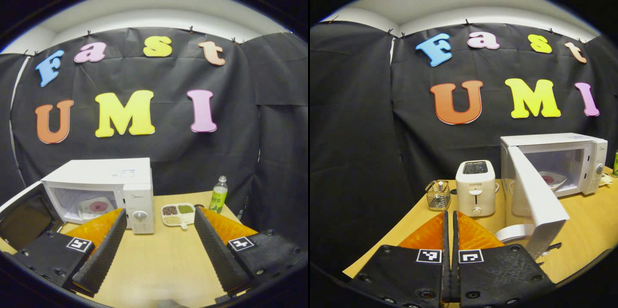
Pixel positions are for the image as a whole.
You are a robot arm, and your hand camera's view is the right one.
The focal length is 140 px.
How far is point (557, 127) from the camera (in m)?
0.66
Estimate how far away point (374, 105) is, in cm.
62.5
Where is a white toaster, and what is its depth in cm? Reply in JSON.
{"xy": [475, 187], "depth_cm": 36.5}
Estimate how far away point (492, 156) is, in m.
0.74
